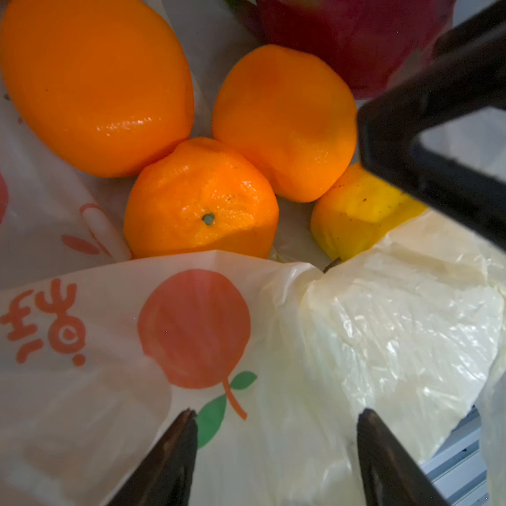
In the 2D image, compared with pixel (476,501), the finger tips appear higher.
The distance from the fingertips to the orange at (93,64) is 14 cm.
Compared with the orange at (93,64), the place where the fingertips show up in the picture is lower.
